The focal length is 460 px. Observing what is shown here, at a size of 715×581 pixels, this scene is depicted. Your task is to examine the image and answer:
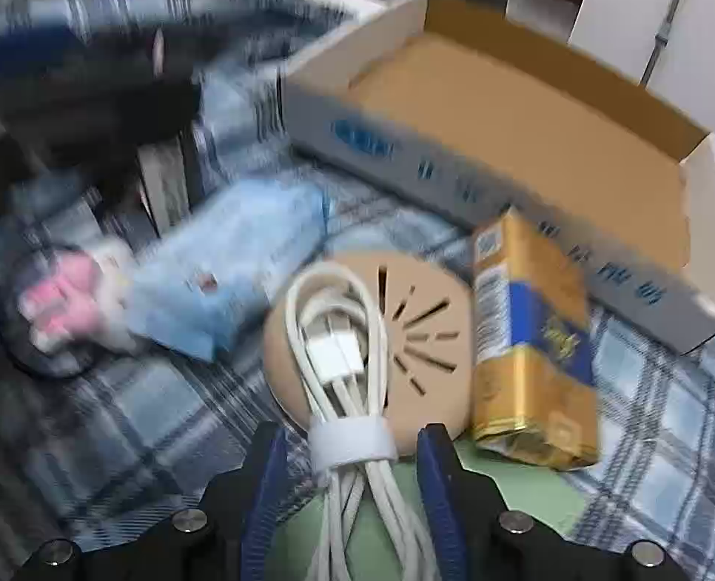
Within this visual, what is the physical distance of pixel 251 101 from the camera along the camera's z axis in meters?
0.23

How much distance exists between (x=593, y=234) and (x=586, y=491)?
0.10 metres

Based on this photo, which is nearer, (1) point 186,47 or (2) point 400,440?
(2) point 400,440

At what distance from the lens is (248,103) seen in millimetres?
226

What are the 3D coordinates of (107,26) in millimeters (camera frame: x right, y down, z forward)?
(-137, -150, 195)

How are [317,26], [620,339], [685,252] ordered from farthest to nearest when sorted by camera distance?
[317,26] > [685,252] > [620,339]

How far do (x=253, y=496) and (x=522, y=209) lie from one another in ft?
0.50

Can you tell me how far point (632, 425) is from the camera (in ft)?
0.53

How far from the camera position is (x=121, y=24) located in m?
0.20

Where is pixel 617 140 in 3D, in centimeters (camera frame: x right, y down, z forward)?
(18.5, -10.9, 27.4)

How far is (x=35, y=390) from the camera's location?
0.14 m

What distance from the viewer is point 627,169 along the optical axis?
25.7 cm

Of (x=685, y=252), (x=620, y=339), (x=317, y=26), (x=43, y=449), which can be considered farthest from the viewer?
(x=317, y=26)

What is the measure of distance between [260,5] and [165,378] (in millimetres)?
223

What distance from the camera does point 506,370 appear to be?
0.13 m

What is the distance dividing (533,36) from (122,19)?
0.886 ft

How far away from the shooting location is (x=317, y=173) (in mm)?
226

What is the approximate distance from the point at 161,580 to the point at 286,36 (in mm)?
284

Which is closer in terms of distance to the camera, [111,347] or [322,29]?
[111,347]

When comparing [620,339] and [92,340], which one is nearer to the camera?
[92,340]

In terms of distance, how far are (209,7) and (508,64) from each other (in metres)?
0.22

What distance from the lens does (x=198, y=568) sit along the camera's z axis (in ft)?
0.21

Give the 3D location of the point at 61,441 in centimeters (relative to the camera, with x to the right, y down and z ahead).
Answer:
(-10.7, 5.3, 13.2)
